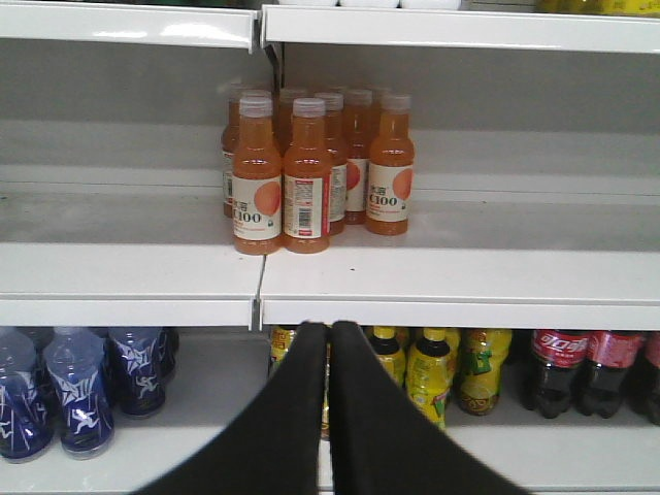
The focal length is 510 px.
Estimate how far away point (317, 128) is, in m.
0.62
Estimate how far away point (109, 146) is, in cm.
83.5
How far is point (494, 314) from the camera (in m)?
0.58
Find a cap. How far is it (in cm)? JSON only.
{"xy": [305, 107], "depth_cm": 61.5}
